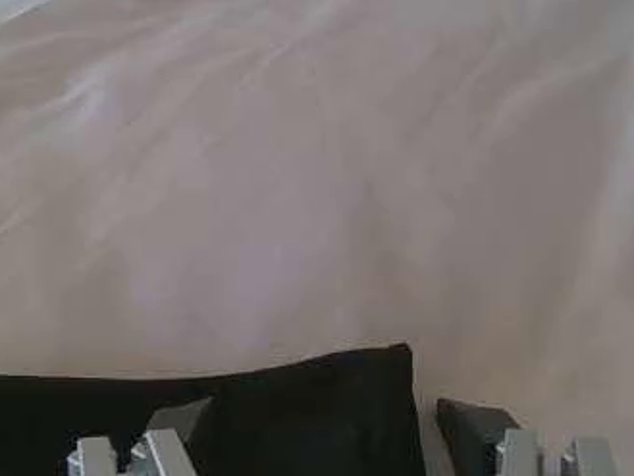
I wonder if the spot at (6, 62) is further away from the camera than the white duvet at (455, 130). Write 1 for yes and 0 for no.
1
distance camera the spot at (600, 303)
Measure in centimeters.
about 23.1 cm
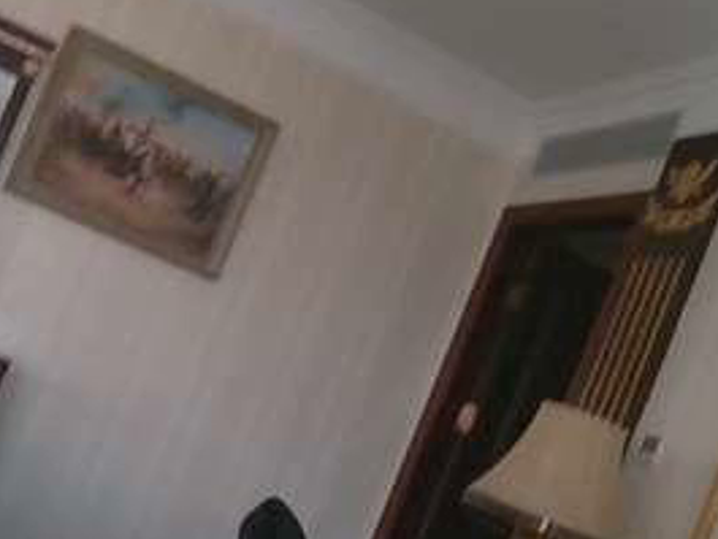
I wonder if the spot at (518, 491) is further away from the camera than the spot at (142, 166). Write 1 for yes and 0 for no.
0
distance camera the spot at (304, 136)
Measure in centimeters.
about 393.7 cm
